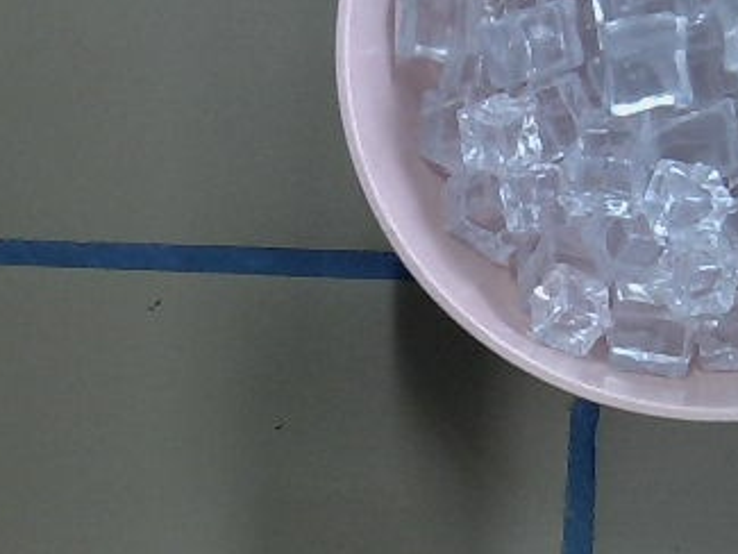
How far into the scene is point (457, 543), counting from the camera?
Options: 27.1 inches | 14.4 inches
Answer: 14.4 inches
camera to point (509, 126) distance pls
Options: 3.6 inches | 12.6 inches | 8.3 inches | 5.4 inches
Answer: 12.6 inches
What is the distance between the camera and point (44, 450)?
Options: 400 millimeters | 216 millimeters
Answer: 400 millimeters
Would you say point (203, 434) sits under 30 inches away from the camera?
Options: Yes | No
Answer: Yes
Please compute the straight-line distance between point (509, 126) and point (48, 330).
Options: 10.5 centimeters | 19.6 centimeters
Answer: 19.6 centimeters
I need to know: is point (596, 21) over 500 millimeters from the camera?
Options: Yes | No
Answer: No
